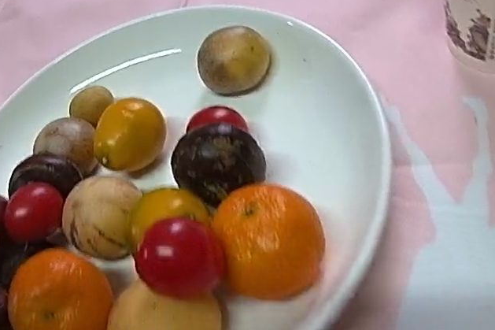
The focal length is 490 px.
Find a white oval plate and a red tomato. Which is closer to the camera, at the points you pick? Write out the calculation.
White oval plate: at (315, 118), depth ~ 24.5 cm
Red tomato: at (180, 261), depth ~ 16.8 cm
Comparison: 16.8 < 24.5
Closer to the camera: red tomato
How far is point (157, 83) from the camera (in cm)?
29.4
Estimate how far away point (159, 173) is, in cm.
26.1
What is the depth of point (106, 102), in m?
0.281
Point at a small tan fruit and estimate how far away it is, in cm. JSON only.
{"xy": [184, 328], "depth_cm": 17.9}
